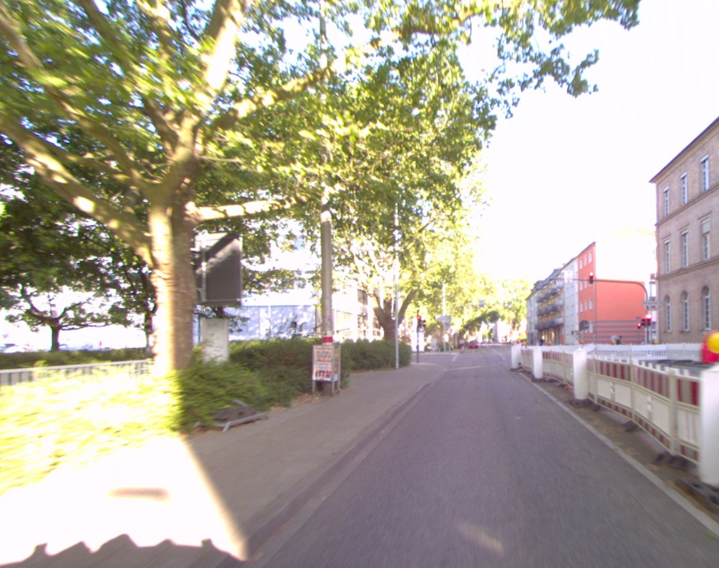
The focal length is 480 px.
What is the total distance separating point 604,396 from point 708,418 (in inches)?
193

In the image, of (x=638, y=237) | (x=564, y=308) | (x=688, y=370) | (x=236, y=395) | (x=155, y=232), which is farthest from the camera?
(x=564, y=308)

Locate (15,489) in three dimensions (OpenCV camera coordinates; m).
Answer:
(-2.99, 1.90, 5.06)

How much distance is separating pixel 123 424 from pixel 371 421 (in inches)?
162

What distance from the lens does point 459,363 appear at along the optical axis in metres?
30.2

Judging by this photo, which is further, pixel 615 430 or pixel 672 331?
pixel 672 331

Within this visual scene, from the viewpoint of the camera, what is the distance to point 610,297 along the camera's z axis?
48646mm

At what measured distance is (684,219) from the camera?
2875cm

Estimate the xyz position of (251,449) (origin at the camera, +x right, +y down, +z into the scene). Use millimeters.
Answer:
(-1436, 2368, 7153)

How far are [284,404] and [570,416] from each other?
6132mm

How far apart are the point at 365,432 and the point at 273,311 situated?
47931mm

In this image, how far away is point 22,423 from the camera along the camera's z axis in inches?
221

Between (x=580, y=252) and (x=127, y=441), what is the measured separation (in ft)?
195

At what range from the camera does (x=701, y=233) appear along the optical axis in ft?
86.0

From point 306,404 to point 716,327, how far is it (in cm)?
2479

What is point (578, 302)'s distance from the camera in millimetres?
58963

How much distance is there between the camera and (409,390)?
1430cm

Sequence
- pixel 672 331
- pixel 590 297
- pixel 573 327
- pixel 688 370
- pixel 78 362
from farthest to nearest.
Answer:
pixel 573 327
pixel 590 297
pixel 672 331
pixel 688 370
pixel 78 362

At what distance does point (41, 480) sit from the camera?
210 inches

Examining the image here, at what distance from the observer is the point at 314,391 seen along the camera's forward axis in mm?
12351

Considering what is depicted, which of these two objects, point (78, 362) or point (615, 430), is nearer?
point (615, 430)

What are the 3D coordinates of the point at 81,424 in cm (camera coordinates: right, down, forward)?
(-325, 177, 675)

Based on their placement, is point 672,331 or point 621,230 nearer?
point 672,331
